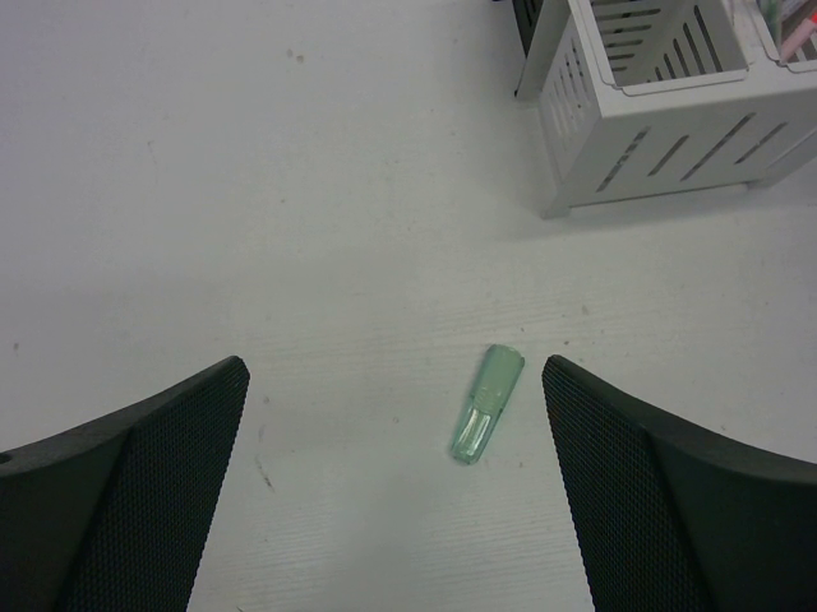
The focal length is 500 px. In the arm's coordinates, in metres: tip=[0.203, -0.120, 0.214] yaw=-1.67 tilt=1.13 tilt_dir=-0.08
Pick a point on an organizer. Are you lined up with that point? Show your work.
Organizer: at (668, 96)
Where the gripper would land if lowered straight down: (410, 430)
Gap right in the picture: about 0.140 m
Gap up in the picture: about 0.165 m
Picture right, in the arm's axes = (cos(yaw), sin(yaw)) = (cos(-1.67), sin(-1.67)) = (-0.099, -0.995)
Picture up, in the arm's axes = (-sin(yaw), cos(yaw)) = (0.995, -0.099)
Move = gap right * picture right + gap up * picture up = 0.140 * (-0.099, -0.995) + 0.165 * (0.995, -0.099) = (0.150, -0.156) m
Goal = tip + move = (0.203, -0.120) + (0.150, -0.156) = (0.353, -0.276) m
Distance to move = sqrt(0.150^2 + (-0.156)^2) = 0.216 m
Lined up (within 0.02 m)? 0.216 >= 0.02, so no
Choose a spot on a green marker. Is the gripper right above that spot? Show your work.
Green marker: at (503, 364)
Where the gripper would land if lowered straight down: (410, 430)
Gap right in the picture: about 0.065 m
Gap up in the picture: about 0.045 m
Picture right, in the arm's axes = (cos(yaw), sin(yaw)) = (cos(-1.67), sin(-1.67)) = (-0.099, -0.995)
Picture up, in the arm's axes = (-sin(yaw), cos(yaw)) = (0.995, -0.099)
Move = gap right * picture right + gap up * picture up = 0.065 * (-0.099, -0.995) + 0.045 * (0.995, -0.099) = (0.038, -0.069) m
Goal = tip + move = (0.203, -0.120) + (0.038, -0.069) = (0.241, -0.189) m
Distance to move = sqrt(0.038^2 + (-0.069)^2) = 0.079 m
Lined up (within 0.02 m)? 0.079 >= 0.02, so no
